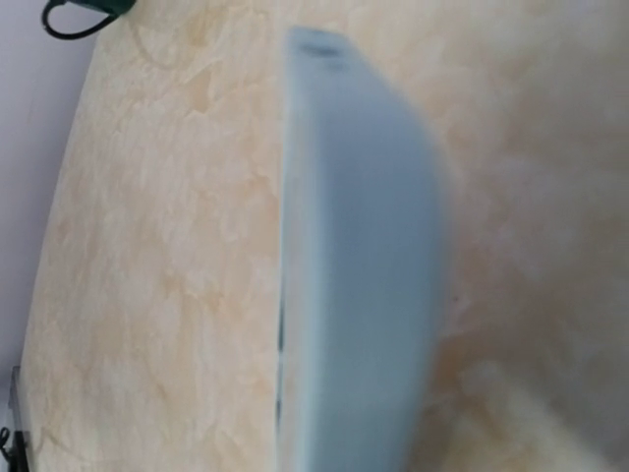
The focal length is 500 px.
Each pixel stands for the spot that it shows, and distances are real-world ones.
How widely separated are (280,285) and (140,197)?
0.176 meters

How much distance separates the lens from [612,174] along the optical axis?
0.102 metres

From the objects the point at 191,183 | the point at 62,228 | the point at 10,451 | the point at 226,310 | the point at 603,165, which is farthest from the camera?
the point at 10,451

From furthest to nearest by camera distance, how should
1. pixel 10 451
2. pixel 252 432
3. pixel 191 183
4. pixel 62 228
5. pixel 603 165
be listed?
pixel 10 451 → pixel 62 228 → pixel 191 183 → pixel 252 432 → pixel 603 165

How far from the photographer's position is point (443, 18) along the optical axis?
5.72 inches

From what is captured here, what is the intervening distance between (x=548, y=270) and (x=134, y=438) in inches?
10.54

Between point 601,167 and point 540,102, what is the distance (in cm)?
2.4

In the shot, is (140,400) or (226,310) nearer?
(226,310)

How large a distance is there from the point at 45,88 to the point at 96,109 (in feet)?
0.461

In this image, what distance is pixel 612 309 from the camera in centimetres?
9.8

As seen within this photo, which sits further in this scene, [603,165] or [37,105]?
[37,105]

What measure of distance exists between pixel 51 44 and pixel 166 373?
0.451m

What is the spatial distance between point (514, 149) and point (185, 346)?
18.7 cm

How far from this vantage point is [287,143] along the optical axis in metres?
0.199

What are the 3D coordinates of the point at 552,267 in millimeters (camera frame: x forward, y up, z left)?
(111, -7, -57)

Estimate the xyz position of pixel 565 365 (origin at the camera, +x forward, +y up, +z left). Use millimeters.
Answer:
(105, -29, -58)

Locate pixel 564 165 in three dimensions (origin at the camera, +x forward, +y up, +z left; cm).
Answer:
(11.1, 1.7, -6.1)

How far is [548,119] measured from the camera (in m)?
0.116

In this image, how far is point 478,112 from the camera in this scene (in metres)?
0.132

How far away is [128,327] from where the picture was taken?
313mm

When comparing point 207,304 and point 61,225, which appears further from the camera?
point 61,225

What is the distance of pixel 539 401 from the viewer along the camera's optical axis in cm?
10.8

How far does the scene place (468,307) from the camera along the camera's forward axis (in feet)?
0.417
